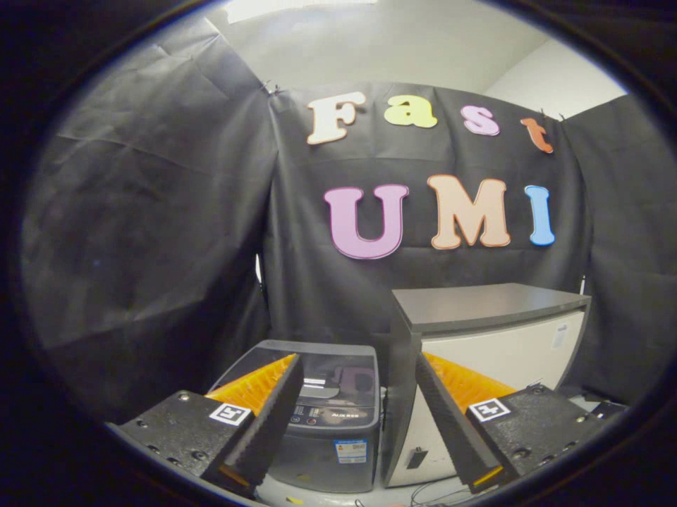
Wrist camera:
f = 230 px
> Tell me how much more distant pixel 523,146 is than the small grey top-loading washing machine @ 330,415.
Approximately 33.4 cm
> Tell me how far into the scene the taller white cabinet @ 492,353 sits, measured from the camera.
Approximately 23.7 cm
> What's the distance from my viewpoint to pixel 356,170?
Approximately 67.7 cm
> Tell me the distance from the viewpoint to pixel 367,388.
Approximately 40.7 cm
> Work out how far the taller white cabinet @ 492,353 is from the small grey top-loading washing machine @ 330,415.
Approximately 30.7 cm
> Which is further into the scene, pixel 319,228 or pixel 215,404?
Pixel 319,228
